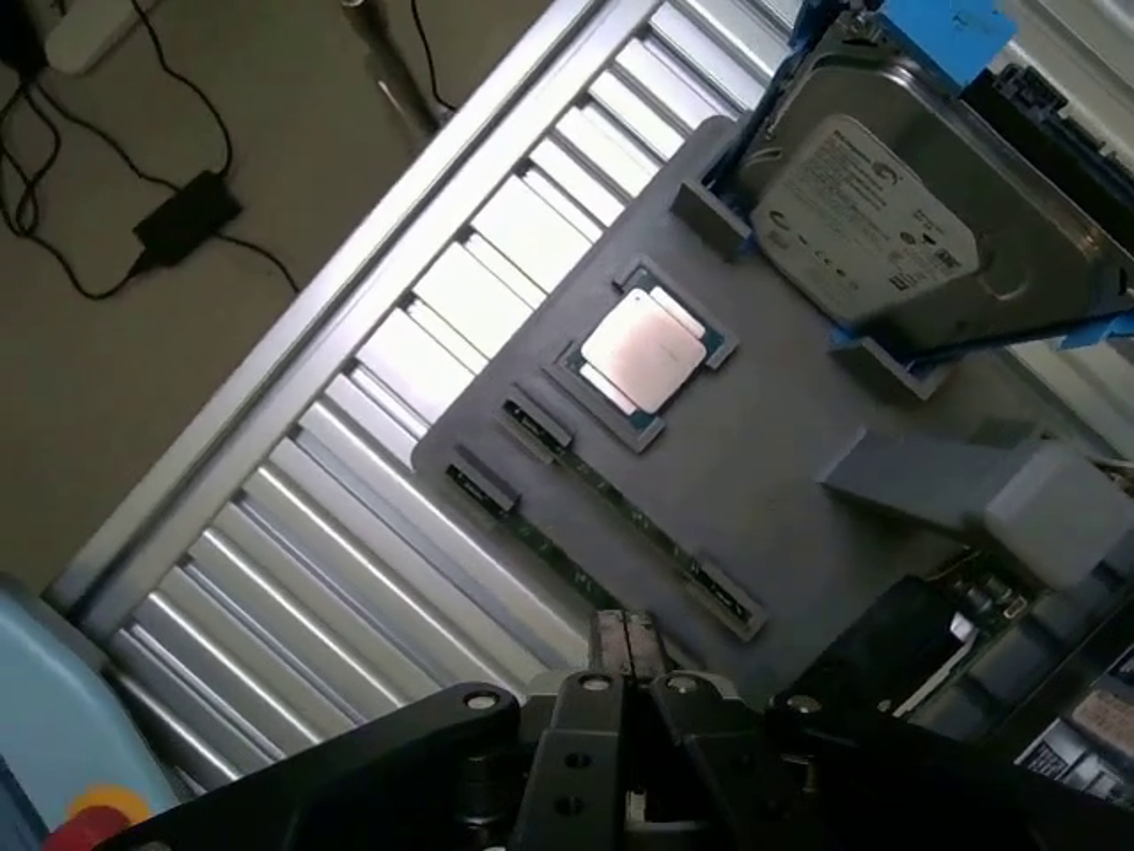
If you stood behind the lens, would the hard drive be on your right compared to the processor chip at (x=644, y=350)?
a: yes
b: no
a
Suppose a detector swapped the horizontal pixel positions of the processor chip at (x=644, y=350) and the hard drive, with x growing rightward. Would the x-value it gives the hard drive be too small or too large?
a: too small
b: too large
a
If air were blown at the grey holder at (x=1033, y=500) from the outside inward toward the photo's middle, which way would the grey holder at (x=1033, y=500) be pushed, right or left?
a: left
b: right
a
